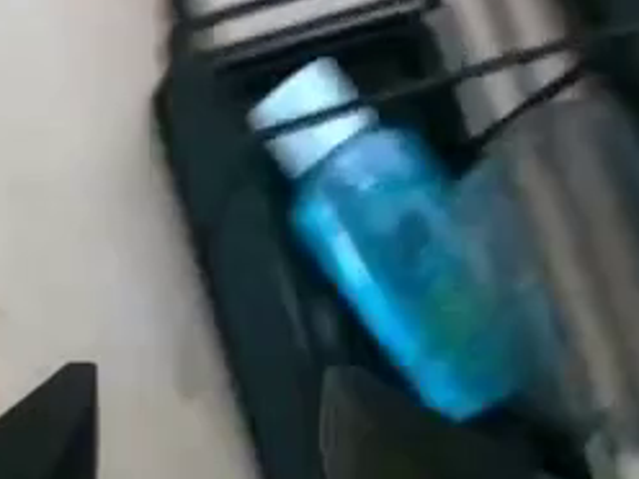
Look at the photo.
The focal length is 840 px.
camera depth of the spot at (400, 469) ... 84 millimetres
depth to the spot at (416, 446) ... 83 millimetres
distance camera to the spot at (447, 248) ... 191 millimetres
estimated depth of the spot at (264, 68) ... 206 millimetres
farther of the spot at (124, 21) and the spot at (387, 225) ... the spot at (124, 21)
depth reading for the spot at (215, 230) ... 201 millimetres
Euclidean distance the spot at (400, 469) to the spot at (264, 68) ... 140 millimetres
